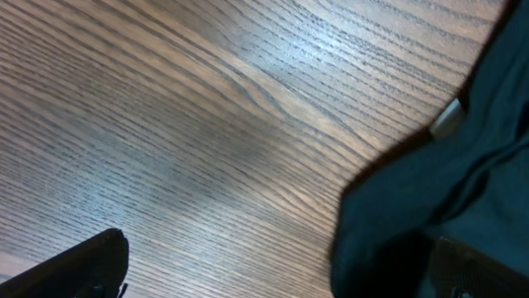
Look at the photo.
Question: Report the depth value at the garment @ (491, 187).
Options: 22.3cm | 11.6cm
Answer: 22.3cm

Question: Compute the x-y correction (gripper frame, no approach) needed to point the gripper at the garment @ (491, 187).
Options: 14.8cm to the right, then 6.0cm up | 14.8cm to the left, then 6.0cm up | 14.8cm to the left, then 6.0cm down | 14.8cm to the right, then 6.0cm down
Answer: 14.8cm to the right, then 6.0cm down

